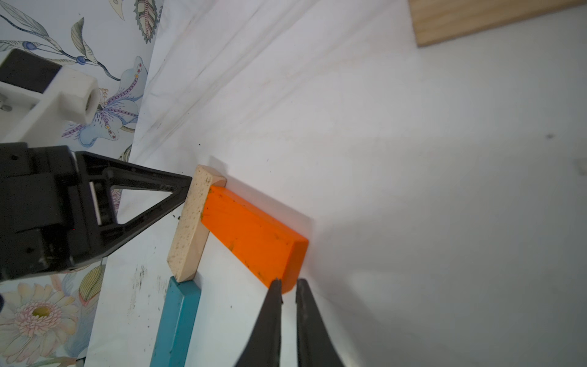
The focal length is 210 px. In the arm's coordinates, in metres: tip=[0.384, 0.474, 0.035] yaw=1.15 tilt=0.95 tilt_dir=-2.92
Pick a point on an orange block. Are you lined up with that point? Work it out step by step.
Orange block: at (253, 235)
Spot straight below the gripper: (294, 290)
Gap right in the image ≈ -0.024 m
Gap up in the image ≈ 0.023 m
Image right, in the arm's axes = (cos(yaw), sin(yaw)) = (cos(1.15), sin(1.15)) = (0.408, 0.913)
Image up, in the arm's axes = (-sin(yaw), cos(yaw)) = (-0.913, 0.408)
Move = gap right × image right + gap up × image up = -0.024 × (0.408, 0.913) + 0.023 × (-0.913, 0.408) = (-0.031, -0.013) m
Target = tip + move = (0.384, 0.474) + (-0.031, -0.013) = (0.353, 0.461) m
Distance to move = √((-0.031)² + (-0.013)²) = 0.034 m
Lined up (within 0.02 m)? 0.034 ≥ 0.02, so no
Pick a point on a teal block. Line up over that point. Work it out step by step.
Teal block: at (178, 324)
Spot straight below the gripper: (294, 290)
Gap right in the image ≈ -0.109 m
Gap up in the image ≈ -0.039 m
Image right, in the arm's axes = (cos(yaw), sin(yaw)) = (cos(1.15), sin(1.15)) = (0.408, 0.913)
Image up, in the arm's axes = (-sin(yaw), cos(yaw)) = (-0.913, 0.408)
Move = gap right × image right + gap up × image up = -0.109 × (0.408, 0.913) + (-0.039) × (-0.913, 0.408) = (-0.009, -0.115) m
Target = tip + move = (0.384, 0.474) + (-0.009, -0.115) = (0.375, 0.359) m
Distance to move = √((-0.009)² + (-0.115)²) = 0.115 m
Lined up before the move (within 0.02 m)? 0.115 ≥ 0.02, so no
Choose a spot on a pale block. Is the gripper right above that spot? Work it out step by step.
Pale block: at (193, 222)
Spot straight below the gripper: (294, 290)
Gap right in the image ≈ -0.096 m
Gap up in the image ≈ 0.031 m
Image right, in the arm's axes = (cos(yaw), sin(yaw)) = (cos(1.15), sin(1.15)) = (0.408, 0.913)
Image up, in the arm's axes = (-sin(yaw), cos(yaw)) = (-0.913, 0.408)
Move = gap right × image right + gap up × image up = -0.096 × (0.408, 0.913) + 0.031 × (-0.913, 0.408) = (-0.067, -0.075) m
Target = tip + move = (0.384, 0.474) + (-0.067, -0.075) = (0.317, 0.399) m
Distance to move = √((-0.067)² + (-0.075)²) = 0.101 m
Lined up (within 0.02 m)? 0.101 ≥ 0.02, so no
